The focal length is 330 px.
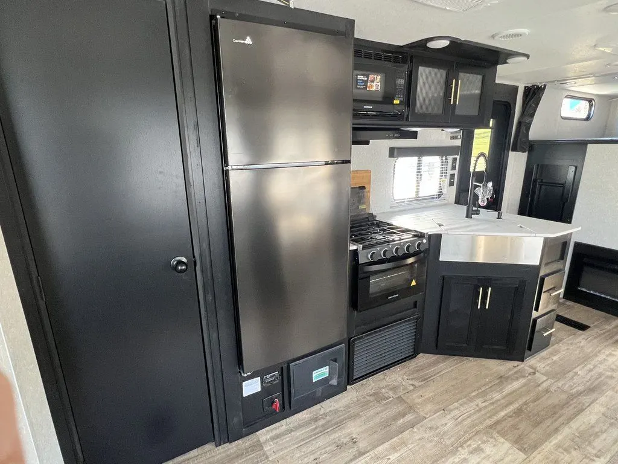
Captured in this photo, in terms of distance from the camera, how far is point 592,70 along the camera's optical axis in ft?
9.81

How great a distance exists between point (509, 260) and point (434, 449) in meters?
1.35

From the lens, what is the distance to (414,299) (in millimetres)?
2398

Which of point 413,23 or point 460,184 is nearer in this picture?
point 413,23

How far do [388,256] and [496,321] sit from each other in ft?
3.58

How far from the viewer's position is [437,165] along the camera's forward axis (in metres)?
3.11

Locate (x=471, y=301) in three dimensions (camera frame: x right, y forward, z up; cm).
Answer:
(121, 244, -52)

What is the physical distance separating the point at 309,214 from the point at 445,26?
4.37 feet

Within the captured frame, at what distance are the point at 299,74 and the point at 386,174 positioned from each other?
1494 mm

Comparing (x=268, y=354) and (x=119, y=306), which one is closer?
(x=119, y=306)

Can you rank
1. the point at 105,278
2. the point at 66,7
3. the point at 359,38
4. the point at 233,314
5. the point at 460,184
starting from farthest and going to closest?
the point at 460,184
the point at 359,38
the point at 233,314
the point at 105,278
the point at 66,7

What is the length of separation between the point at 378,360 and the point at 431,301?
0.60 metres

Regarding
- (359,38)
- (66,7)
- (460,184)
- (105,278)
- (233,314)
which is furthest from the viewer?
(460,184)

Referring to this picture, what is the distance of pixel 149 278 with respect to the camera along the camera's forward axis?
4.83ft

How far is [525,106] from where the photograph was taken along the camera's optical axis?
3479mm

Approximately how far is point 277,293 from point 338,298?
41cm

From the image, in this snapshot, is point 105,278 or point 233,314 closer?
point 105,278

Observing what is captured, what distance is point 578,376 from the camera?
93.4 inches

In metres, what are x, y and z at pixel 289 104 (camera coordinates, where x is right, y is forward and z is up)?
(-0.09, 1.52, 0.59)

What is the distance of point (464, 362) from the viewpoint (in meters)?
2.53

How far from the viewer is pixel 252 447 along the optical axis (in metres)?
1.83

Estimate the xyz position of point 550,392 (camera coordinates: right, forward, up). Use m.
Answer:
(1.64, 2.22, -1.09)

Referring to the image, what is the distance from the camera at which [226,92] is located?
54.3 inches
